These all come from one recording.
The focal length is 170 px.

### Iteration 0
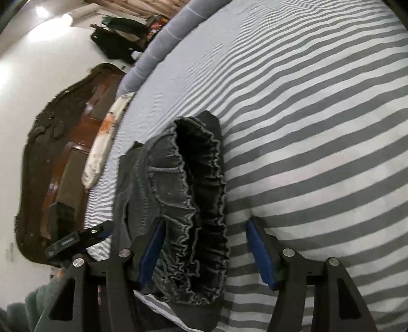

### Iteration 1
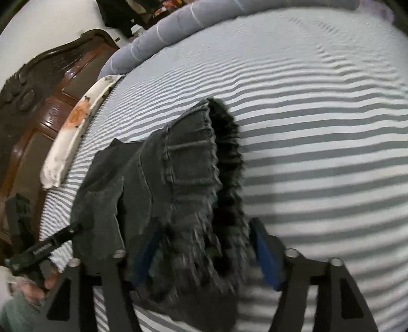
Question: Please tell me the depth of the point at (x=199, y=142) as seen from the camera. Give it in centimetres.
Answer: Roughly 10.9 cm.

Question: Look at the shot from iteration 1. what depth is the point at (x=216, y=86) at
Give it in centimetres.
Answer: Roughly 23.0 cm.

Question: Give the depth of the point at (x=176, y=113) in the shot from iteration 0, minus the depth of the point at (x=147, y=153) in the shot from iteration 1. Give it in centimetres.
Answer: 10.4 cm.

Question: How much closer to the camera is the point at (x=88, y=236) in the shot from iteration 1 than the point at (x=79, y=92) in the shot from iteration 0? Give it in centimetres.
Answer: 102.8 cm.

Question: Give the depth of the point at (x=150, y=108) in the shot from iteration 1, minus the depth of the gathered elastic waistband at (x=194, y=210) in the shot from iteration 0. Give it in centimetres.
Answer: 20.2 cm.

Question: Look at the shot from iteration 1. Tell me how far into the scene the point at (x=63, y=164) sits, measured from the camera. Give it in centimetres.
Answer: Roughly 43.9 cm.

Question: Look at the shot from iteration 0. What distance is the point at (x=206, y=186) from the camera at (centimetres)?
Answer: Roughly 11.5 cm.

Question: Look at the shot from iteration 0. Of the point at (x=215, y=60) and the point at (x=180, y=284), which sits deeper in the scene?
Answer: The point at (x=215, y=60).

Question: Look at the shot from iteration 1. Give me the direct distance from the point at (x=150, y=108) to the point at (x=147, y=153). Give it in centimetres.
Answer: Roughly 19.5 cm.

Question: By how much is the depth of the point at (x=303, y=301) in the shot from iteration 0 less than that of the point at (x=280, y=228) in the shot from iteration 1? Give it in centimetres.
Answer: 6.7 cm.

